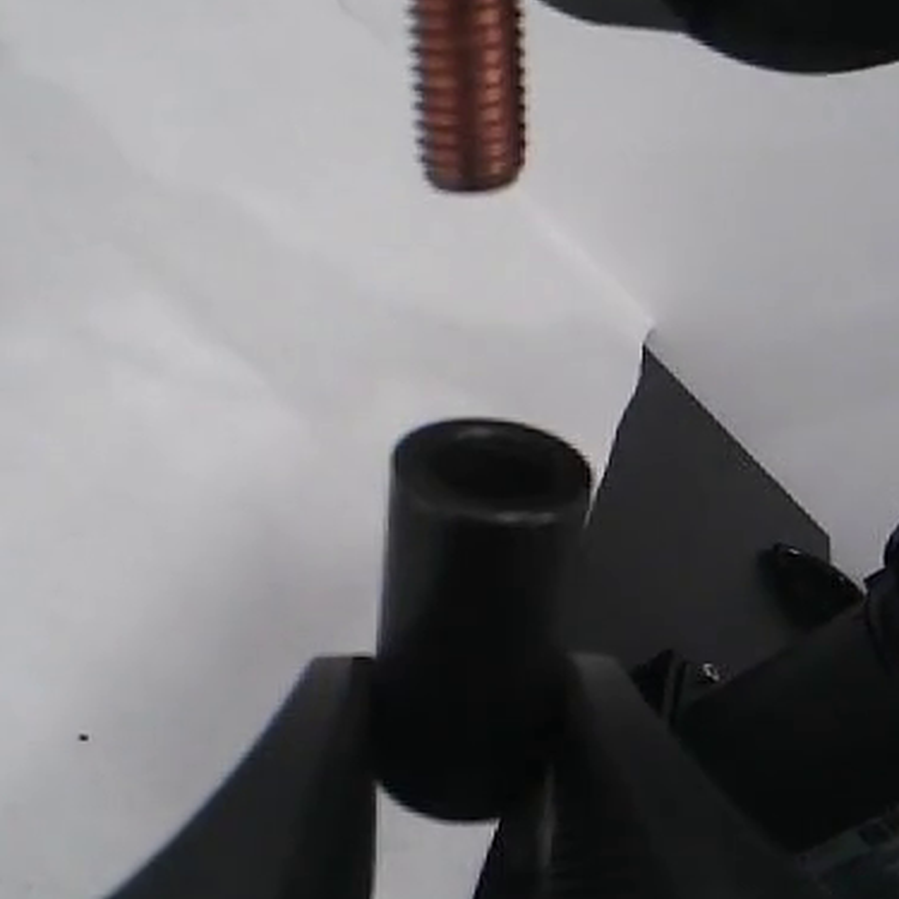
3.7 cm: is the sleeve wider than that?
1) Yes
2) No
2) No

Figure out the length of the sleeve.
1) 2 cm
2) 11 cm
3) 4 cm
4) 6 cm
3) 4 cm

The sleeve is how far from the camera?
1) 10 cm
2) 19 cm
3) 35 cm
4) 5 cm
1) 10 cm

